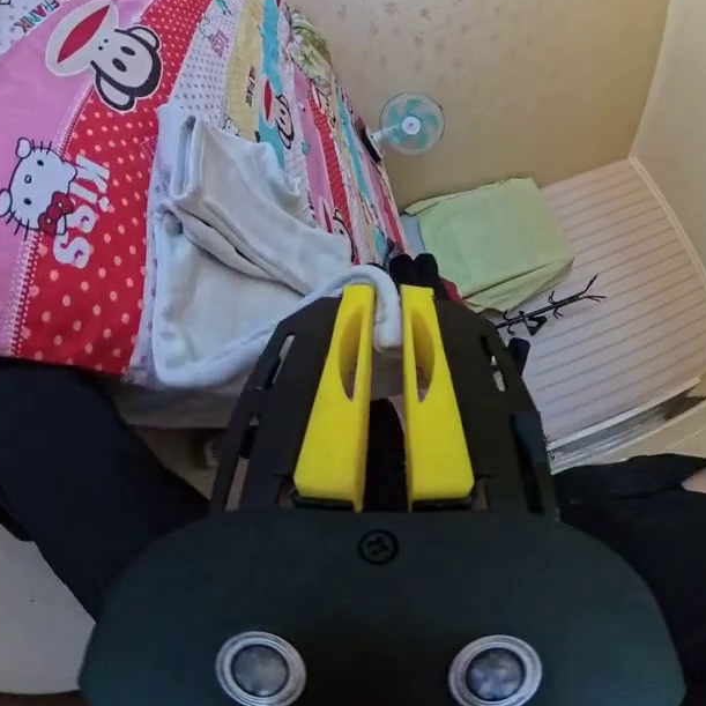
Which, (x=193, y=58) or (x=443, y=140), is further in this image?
(x=443, y=140)

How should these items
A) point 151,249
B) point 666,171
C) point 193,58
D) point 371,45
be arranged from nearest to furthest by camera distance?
point 151,249
point 193,58
point 371,45
point 666,171

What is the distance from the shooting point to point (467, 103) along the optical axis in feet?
6.26

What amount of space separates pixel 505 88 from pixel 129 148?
105.36 inches

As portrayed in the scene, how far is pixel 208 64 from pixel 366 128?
1726 millimetres

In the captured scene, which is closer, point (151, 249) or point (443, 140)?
point (151, 249)

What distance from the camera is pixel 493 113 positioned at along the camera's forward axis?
2.00m

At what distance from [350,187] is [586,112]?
2.60 meters

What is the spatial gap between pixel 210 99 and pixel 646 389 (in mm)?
3641

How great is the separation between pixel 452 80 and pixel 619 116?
6.160 ft

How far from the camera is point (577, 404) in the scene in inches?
102.02

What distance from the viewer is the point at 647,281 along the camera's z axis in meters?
2.32

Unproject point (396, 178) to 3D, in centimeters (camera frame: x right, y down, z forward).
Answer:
(37.8, -158.3, 265.9)

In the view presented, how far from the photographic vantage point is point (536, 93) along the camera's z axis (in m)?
1.76

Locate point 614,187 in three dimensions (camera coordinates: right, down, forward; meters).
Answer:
(2.840, -1.701, 2.472)

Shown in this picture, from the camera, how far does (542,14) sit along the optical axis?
1.10m

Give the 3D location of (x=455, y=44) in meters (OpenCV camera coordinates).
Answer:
(0.630, -2.013, 1.428)

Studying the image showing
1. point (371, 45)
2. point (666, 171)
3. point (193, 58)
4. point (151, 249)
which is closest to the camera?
point (151, 249)

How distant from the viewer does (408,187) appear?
280.5 cm

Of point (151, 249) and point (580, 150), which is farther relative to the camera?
point (580, 150)

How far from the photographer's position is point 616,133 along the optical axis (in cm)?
205.3

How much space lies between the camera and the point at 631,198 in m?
2.38

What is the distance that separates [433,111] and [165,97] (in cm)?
189.0
